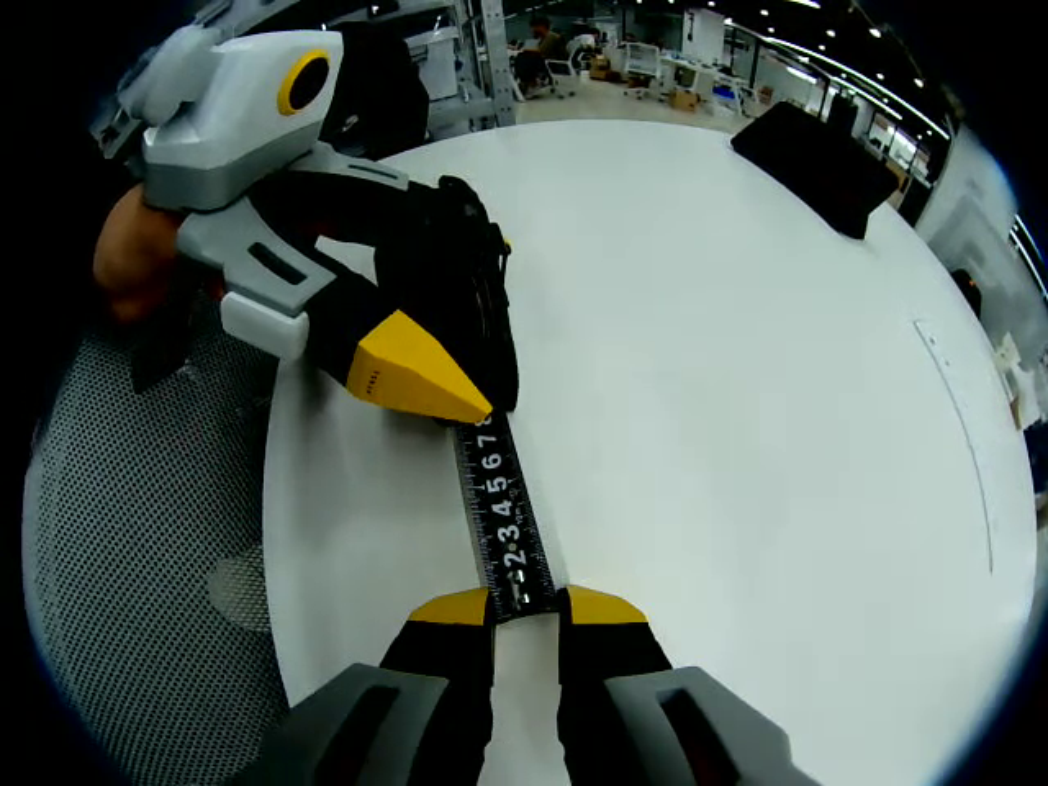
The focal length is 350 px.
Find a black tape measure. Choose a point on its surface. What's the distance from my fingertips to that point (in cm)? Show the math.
Where the fingertips would meet: pixel (537, 575), depth ≈ 12.5 cm
Black tape measure: pixel (500, 514), depth ≈ 12.0 cm
Ahead = object depth - fingertip depth = 12.0 - 12.5 = -0.5 cm
Right of the fingertips ≈ -1.4 cm
Down from the fingertips ≈ -2.7 cm
Distance = √(ahead² + right² + down²) = √((-0.5)² + (-1.4)² + (-2.7)²) = 3.1 cm
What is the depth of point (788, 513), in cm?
12.8
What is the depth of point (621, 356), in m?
0.170
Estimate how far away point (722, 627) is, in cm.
11.1
